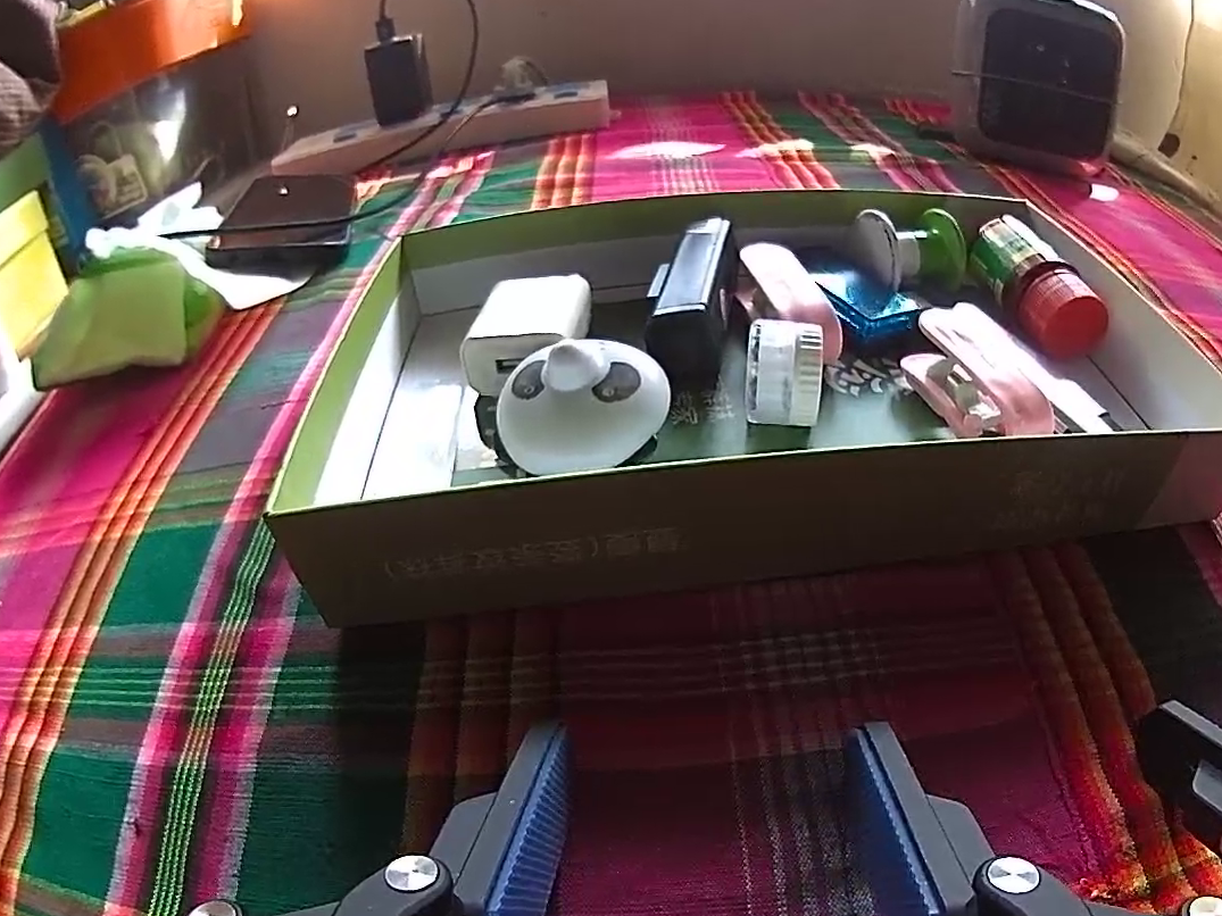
the white cap at (780,349) est. width - 0.019 metres
the white cap at (780,349) length estimate - 0.026 metres
the white charger at (528,313) depth estimate - 0.192 metres
